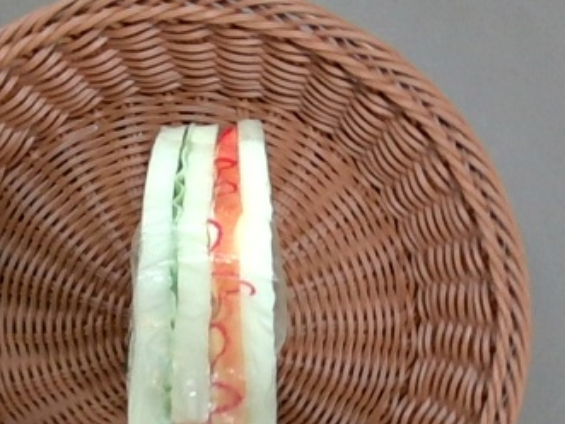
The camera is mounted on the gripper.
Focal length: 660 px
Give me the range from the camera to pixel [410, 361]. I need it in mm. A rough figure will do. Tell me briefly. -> Around 324 millimeters.
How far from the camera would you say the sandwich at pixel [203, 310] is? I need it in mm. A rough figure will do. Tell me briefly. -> 222 millimeters from the camera.
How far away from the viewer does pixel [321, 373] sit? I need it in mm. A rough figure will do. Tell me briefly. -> That's 317 millimeters.
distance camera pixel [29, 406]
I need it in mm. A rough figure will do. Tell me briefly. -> 309 millimeters from the camera.
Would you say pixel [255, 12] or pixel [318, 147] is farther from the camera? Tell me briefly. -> Pixel [318, 147] lies farther out.
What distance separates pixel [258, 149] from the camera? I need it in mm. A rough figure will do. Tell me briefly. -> About 270 millimeters from the camera.
